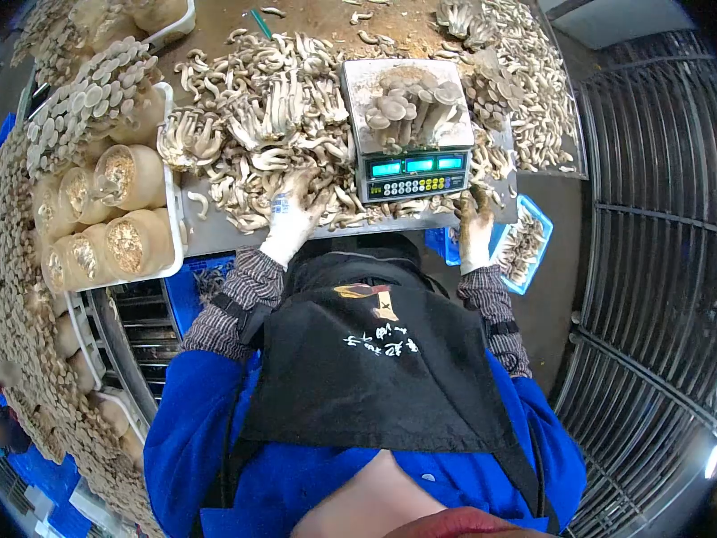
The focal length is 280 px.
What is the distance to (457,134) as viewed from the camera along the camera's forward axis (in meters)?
0.496

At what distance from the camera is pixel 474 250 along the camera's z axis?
1.479ft

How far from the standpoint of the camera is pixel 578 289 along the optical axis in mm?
1639

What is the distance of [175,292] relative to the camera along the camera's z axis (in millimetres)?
1018

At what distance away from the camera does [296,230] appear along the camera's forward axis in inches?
16.71

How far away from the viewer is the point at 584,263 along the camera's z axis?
1563mm

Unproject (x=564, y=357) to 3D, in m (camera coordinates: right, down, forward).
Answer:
(1.761, 0.750, 1.753)

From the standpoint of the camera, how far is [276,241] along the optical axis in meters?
0.430

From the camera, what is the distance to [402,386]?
0.216 m

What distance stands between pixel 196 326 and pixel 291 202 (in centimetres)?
24.4

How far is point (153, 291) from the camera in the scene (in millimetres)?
993

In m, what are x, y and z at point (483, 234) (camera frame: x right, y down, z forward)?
(0.225, -0.062, 0.454)

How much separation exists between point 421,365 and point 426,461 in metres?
0.096

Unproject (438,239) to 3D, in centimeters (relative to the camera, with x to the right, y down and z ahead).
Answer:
(41.0, -14.9, 135.6)

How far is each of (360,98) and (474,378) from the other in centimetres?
48.9

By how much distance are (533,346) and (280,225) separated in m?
2.609
